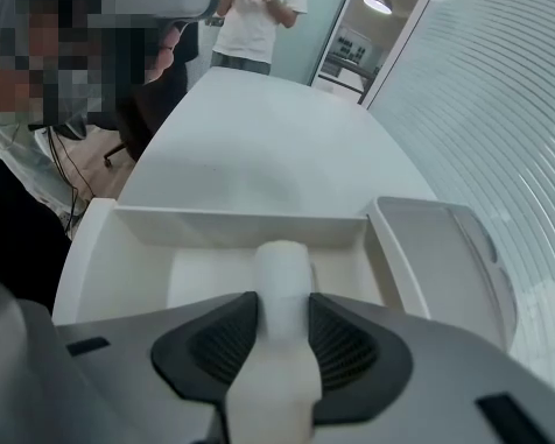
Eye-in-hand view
What's the range from the camera to pixel column 334, row 80?
A) 1573 millimetres
B) 911 millimetres
Answer: A
How far is it from pixel column 223, row 175 over to pixel column 204, row 284?
A) 269 millimetres
B) 131 millimetres
C) 553 millimetres
D) 1136 millimetres
Answer: B
Find out if pixel column 398, row 135 is farther than 210 millimetres from the camera
A) No
B) Yes
Answer: B
Depth to pixel column 246, row 63, please.
A) 826 millimetres
B) 496 millimetres
Answer: A
Find the distance between pixel column 204, row 284 and the camera.
A) 292 millimetres
B) 1129 millimetres
C) 574 millimetres
D) 148 millimetres
Answer: D
So is pixel column 204, row 136 further from the camera than 200 millimetres, would you say?
A) Yes
B) No
Answer: A
What's the depth to pixel column 195, row 153?
A) 218 millimetres
B) 463 millimetres
Answer: A
Please report the distance between the lens and pixel column 223, row 175.
A) 211 millimetres
B) 120 millimetres
C) 369 millimetres
D) 69 millimetres
Answer: A
